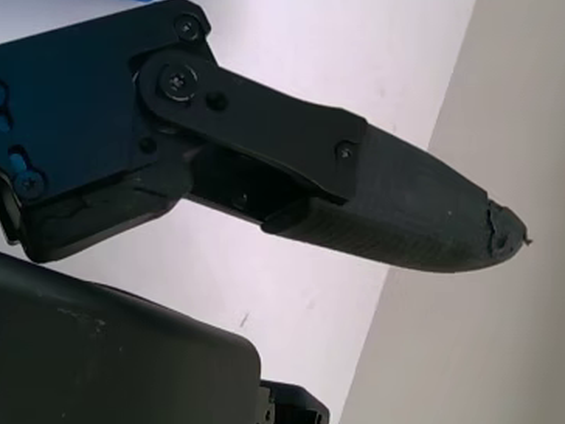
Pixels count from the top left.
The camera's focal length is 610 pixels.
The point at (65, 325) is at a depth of 0.07m.
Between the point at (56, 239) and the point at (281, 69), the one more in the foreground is the point at (56, 239).
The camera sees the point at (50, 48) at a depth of 0.07m.
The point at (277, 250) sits 0.36m from the camera.
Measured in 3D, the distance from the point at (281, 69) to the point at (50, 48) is 0.27m.
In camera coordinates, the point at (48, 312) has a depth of 0.06m.
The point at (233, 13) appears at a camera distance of 0.29m.
